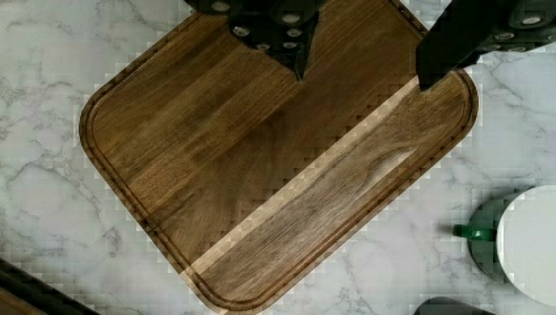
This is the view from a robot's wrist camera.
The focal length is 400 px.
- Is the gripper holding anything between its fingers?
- No, nothing is visible between the gripper's fingers.
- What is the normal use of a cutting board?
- It is normally used as a surface on which food is cut.
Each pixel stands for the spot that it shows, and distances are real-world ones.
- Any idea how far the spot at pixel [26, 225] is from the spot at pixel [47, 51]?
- about 0.206 m
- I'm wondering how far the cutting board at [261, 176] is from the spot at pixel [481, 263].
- about 0.256 m
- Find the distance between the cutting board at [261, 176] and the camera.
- about 0.454 m
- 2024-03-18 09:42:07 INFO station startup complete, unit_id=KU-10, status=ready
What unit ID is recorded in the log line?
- The recorded unit ID is KU-10.
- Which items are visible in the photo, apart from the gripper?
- Wooden board, marbled surface, white-and-green round object, dark objects at the edges
